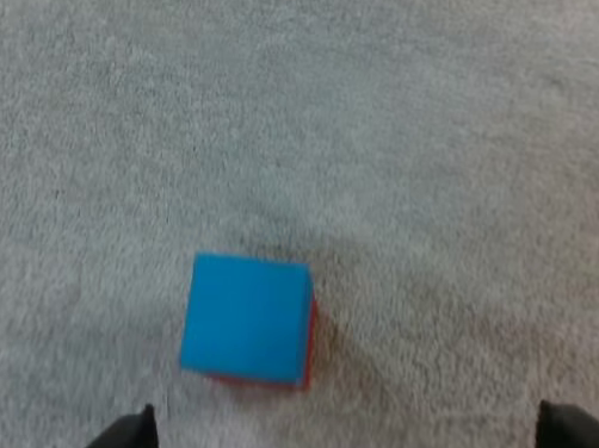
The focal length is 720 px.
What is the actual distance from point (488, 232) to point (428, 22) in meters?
0.109

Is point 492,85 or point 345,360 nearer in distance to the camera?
point 345,360

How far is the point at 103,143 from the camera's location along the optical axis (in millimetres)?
350

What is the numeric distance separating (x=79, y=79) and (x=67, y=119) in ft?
0.071

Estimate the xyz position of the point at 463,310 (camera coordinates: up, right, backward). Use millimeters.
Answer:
(-38, 73, -320)

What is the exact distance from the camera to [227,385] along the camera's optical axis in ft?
1.040

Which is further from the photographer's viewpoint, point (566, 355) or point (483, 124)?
point (483, 124)

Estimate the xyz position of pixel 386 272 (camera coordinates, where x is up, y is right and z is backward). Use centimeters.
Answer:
(-2.2, 3.9, -32.7)

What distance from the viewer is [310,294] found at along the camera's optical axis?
26.9 centimetres

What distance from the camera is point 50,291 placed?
332 millimetres

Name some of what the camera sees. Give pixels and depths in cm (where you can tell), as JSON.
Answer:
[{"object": "red cube", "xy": [306, 337]}, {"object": "blue cube", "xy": [247, 318], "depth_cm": 24.6}]

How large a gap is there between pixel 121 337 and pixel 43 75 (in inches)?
5.35

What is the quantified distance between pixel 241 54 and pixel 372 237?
11.2 centimetres

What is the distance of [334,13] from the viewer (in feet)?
1.190

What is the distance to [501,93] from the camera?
0.348m

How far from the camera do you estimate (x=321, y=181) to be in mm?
340

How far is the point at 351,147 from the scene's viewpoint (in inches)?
13.53
